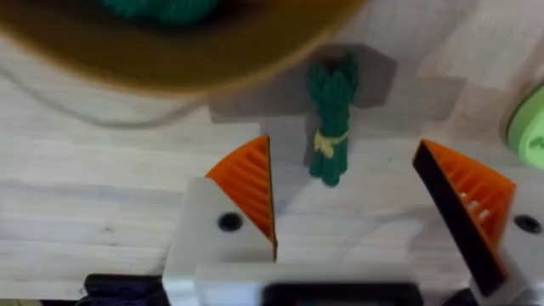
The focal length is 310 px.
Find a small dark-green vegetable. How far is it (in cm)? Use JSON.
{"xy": [330, 127], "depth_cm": 22.4}
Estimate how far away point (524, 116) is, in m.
0.23
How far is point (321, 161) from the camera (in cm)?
24.2
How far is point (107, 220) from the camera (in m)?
0.29
